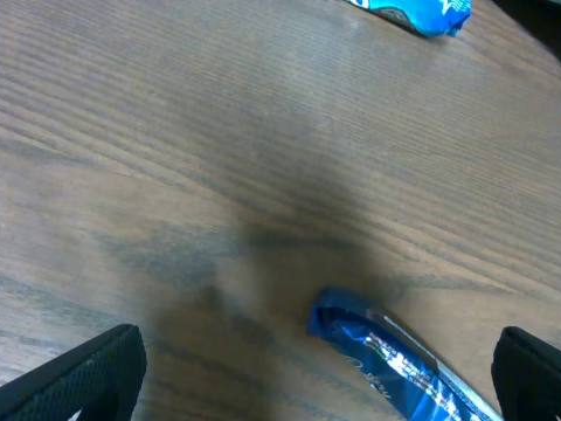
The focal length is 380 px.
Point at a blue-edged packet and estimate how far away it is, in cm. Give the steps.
Position in the image: (408, 374)
Edge pixels: (379, 392), (420, 345)
Span in pixels = √((420 - 379)² + (392 - 345)²) = 62 px
Physical span ≈ 3.2 cm
Distance = focal length · physical span / span in pixels = 380 · 3.2 / 62 = 19.6 cm
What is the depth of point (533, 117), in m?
0.290
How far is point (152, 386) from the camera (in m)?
0.169
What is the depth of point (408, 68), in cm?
27.7
